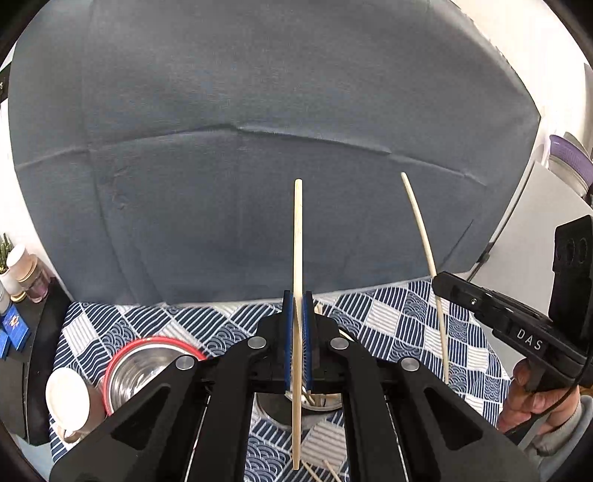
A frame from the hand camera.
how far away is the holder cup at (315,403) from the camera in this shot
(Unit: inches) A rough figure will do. 7 inches
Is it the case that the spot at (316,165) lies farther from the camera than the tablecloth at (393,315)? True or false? false
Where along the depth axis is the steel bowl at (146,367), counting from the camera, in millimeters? 245 millimeters
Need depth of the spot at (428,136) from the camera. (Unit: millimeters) 283 millimeters
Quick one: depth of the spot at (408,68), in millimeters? 210 millimeters
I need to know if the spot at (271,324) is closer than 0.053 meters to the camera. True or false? false
